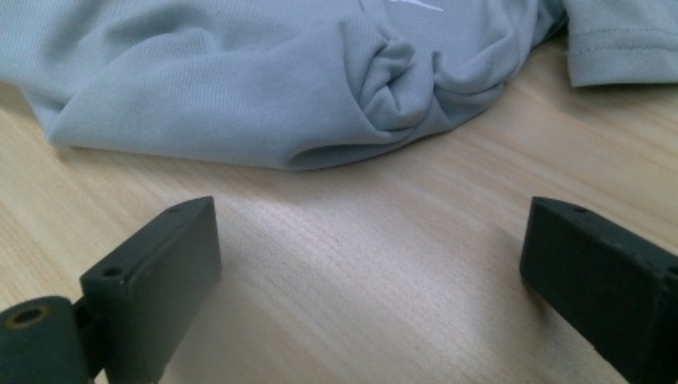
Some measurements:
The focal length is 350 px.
> Estimate how far from the lens the shirt at (240, 88) is.
3.9 inches.
> I'd like the distance from the camera to pixel (499, 330).
3.6 inches.
> how far away is pixel (203, 343) from the camera in this shot
3.5 inches.
> is the camera less than 7 inches away from pixel (632, 208)
Write 1 for yes and 0 for no.
1
> How far do you reckon the shirt at (240, 88) is from pixel (299, 359)?
3.0 inches.
> the depth at pixel (48, 266)?
3.9 inches.
> Pixel (557, 108) is less than 7 inches from camera, true? Write 1 for yes and 0 for no.
1
